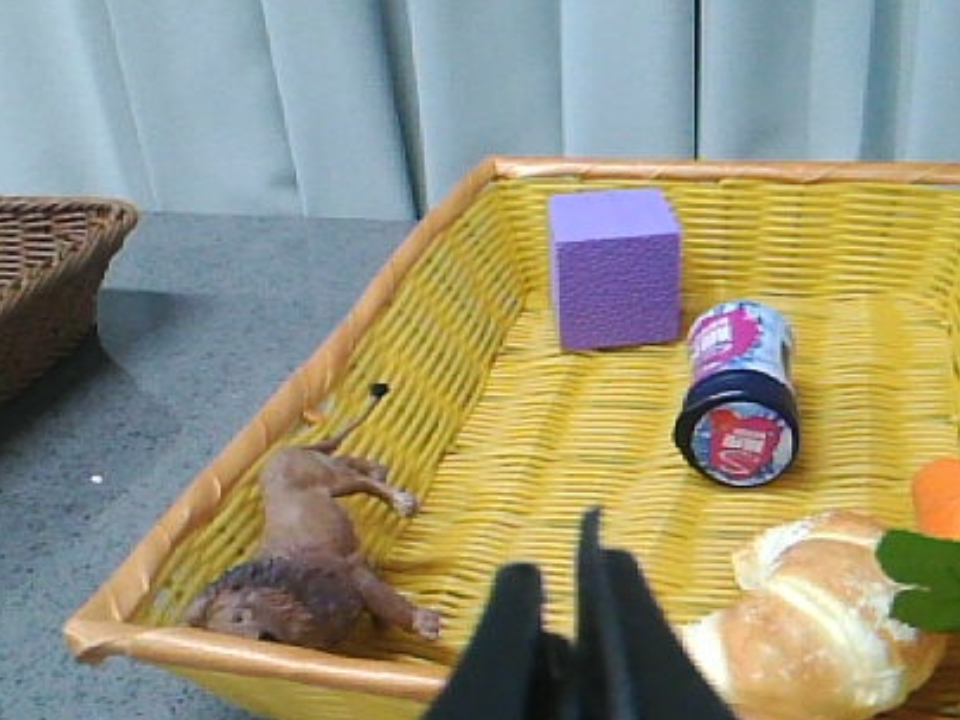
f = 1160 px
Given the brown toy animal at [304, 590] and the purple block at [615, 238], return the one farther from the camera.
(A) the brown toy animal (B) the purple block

(B)

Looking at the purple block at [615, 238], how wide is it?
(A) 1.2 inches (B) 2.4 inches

(B)

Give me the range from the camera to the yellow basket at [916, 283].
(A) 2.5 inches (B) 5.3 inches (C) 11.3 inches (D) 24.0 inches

(D)

